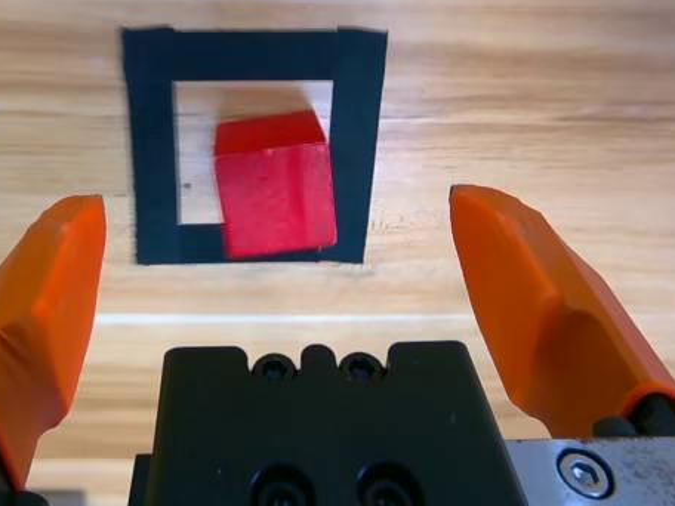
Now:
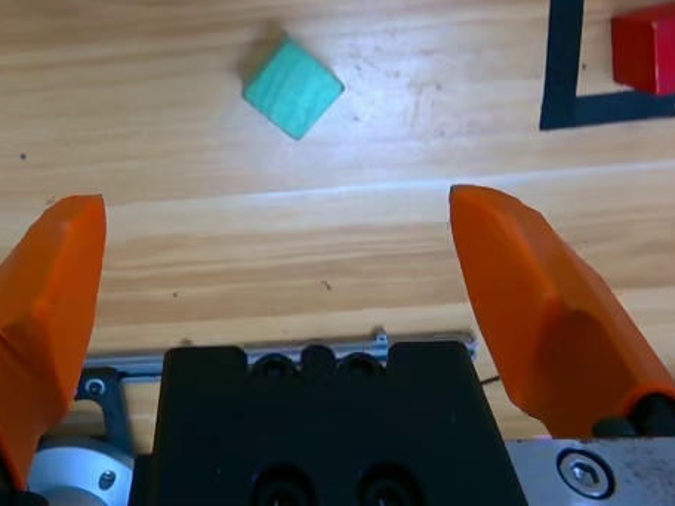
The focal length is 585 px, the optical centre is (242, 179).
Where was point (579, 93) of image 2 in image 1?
[184, 221]
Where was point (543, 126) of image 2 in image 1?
[142, 260]
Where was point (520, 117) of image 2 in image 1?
[106, 245]
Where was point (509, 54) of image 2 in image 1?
[79, 160]
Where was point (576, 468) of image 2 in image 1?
on the gripper
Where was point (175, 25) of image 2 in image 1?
out of view
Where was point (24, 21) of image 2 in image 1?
out of view
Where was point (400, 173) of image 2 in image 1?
out of view
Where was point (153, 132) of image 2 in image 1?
out of view
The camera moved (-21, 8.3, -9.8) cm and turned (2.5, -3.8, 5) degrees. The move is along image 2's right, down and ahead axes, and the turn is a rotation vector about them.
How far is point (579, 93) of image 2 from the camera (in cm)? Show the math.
Match in image 1: (184, 221)
Lens distortion: small
With the camera's turn undone = (184, 221) rotated by (-2.5, 3.8, -5) degrees = (228, 250)
Shift in x = 228 - 579 = -351 px
Pixels from centre = 228 - 242 = -14 px
Depth = (focal length * move right - pixels from centre * move ahead) / shift = (585 * (-21) - (-14) * (-9.8)) / (-351) = (-12285 - 137.2) / (-351) = -12422.2 / (-351) = 35.4 cm
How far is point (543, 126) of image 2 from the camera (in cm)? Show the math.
Match in image 1: (142, 260)
Lens distortion: small
With the camera's turn undone = (142, 260) rotated by (-2.5, 3.8, -5) degrees = (189, 292)
Shift in x = 189 - 543 = -354 px
Pixels from centre = 189 - 242 = -53 px
Depth = (focal length * move right - pixels from centre * move ahead) / shift = (585 * (-21) - (-53) * (-9.8)) / (-354) = (-12285 - 519.4) / (-354) = -12804.4 / (-354) = 36.2 cm
